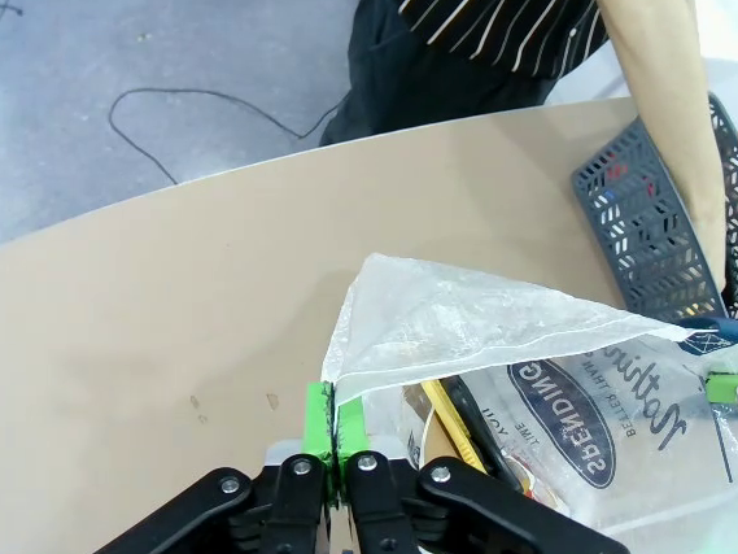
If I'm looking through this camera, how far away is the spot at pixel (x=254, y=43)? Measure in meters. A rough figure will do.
~1.48 meters
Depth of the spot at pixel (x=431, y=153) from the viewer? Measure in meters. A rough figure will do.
~0.44 meters
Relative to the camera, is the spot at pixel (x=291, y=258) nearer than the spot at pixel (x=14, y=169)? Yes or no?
yes
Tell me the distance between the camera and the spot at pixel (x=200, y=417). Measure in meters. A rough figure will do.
~0.32 meters
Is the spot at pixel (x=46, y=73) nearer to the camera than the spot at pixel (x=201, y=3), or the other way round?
the spot at pixel (x=46, y=73)
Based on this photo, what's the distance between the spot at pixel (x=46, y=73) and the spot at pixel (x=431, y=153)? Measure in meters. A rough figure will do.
~1.56 meters
